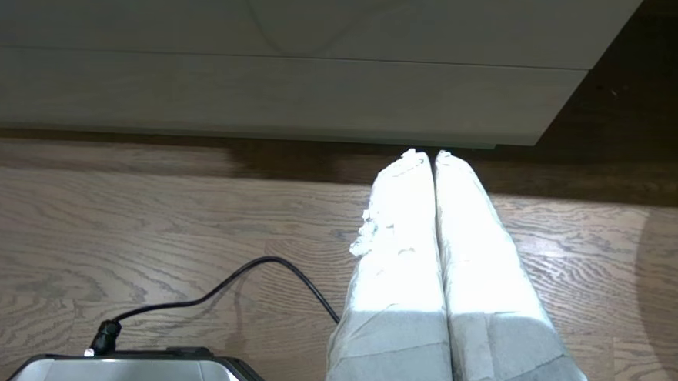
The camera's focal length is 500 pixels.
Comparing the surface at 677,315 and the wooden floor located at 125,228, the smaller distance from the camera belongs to the surface at 677,315.
